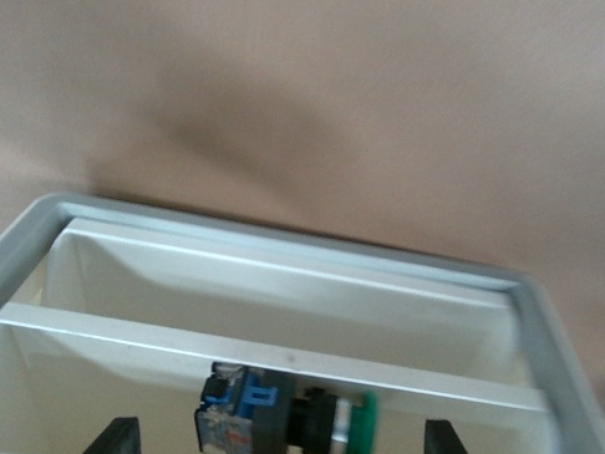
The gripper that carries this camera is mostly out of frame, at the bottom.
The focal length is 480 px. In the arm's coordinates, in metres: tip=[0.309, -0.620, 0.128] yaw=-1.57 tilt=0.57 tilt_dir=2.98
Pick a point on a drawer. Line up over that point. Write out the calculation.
Drawer: at (260, 296)
Going straight down, the gripper lands at: (318, 224)
Gap right in the picture ~ -0.032 m
Gap up in the picture ~ -0.036 m
Picture right, in the arm's axes = (cos(yaw), sin(yaw)) = (cos(-1.57), sin(-1.57)) = (0.001, -1.000)
Picture up, in the arm's axes = (-sin(yaw), cos(yaw)) = (1.000, 0.001)
Move = gap right * picture right + gap up * picture up = -0.032 * (0.001, -1.000) + (-0.036) * (1.000, 0.001) = (-0.036, 0.032) m
Target = tip + move = (0.309, -0.620) + (-0.036, 0.032) = (0.273, -0.588) m
Length of the move = sqrt((-0.036)**2 + 0.032**2) = 0.048 m
Already lined up (within 0.02 m)? 0.048 >= 0.02, so no
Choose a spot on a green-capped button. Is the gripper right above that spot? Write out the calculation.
Green-capped button: at (284, 423)
Going straight down, the gripper lands at: (318, 224)
Gap right in the picture ~ -0.005 m
Gap up in the picture ~ -0.028 m
Picture right, in the arm's axes = (cos(yaw), sin(yaw)) = (cos(-1.57), sin(-1.57)) = (0.001, -1.000)
Picture up, in the arm's axes = (-sin(yaw), cos(yaw)) = (1.000, 0.001)
Move = gap right * picture right + gap up * picture up = -0.005 * (0.001, -1.000) + (-0.028) * (1.000, 0.001) = (-0.028, 0.005) m
Target = tip + move = (0.309, -0.620) + (-0.028, 0.005) = (0.281, -0.615) m
Length of the move = sqrt((-0.028)**2 + 0.005**2) = 0.028 m
Lined up (within 0.02 m)? 0.028 >= 0.02, so no
